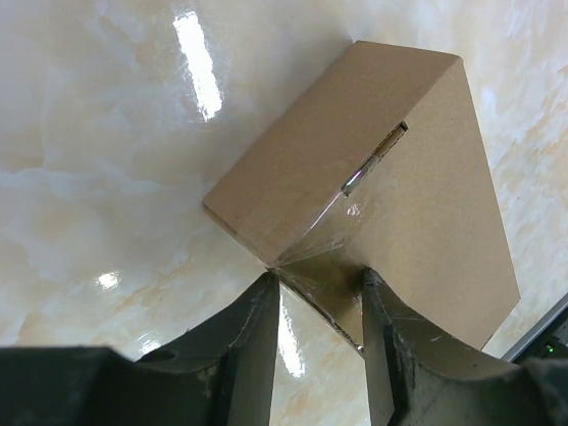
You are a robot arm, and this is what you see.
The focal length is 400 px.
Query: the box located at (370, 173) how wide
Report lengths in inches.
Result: A gripper closing on the box located at (370, 173) needs an opening of about 3.4 in.
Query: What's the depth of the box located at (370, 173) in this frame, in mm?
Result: The box located at (370, 173) lies at roughly 124 mm from the camera.
